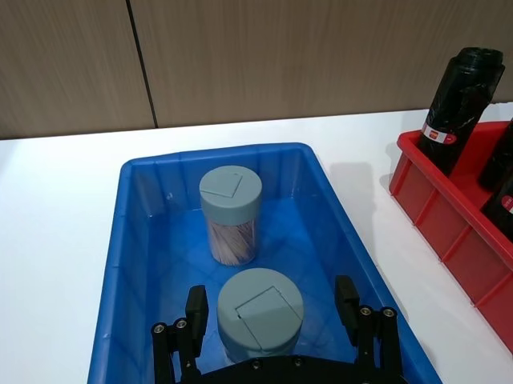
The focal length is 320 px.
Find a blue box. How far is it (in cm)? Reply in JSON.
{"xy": [159, 256], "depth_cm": 28.4}
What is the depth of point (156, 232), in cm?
30.3
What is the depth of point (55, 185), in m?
0.36
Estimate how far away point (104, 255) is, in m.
0.29
